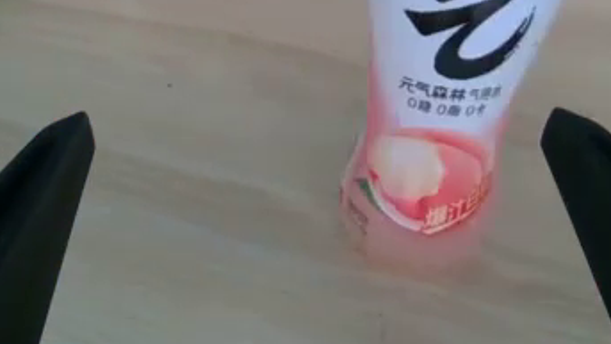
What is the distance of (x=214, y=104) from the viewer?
1.234ft

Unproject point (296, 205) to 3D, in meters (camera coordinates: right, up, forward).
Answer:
(-0.005, -0.018, 0.316)

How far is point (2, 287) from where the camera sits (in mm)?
80

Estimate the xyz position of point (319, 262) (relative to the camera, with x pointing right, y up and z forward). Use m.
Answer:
(0.007, -0.044, 0.290)

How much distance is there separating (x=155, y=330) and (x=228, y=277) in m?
0.042

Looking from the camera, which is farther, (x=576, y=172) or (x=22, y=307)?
(x=576, y=172)

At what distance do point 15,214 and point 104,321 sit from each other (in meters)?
0.188

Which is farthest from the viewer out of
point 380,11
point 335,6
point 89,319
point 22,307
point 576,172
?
point 335,6

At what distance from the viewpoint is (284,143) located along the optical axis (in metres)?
0.352

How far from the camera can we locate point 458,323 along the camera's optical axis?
0.883 feet

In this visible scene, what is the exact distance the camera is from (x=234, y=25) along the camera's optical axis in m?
0.450

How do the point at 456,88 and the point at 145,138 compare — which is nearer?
the point at 456,88

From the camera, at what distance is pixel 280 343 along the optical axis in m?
0.258

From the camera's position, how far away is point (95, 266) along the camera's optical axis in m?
0.281

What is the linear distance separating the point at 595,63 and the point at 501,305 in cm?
23.6

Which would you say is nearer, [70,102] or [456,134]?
[456,134]

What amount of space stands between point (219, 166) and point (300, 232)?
6.5cm

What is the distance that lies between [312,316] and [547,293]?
0.111m

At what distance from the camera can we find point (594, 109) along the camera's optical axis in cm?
38.8

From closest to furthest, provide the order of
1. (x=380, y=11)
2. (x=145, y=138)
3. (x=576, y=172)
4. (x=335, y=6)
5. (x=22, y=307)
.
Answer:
(x=22, y=307)
(x=576, y=172)
(x=380, y=11)
(x=145, y=138)
(x=335, y=6)

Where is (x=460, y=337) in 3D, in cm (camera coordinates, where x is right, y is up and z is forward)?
(6.7, -7.2, 26.4)

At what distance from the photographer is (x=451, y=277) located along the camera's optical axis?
287mm

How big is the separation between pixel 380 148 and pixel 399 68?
0.133 ft
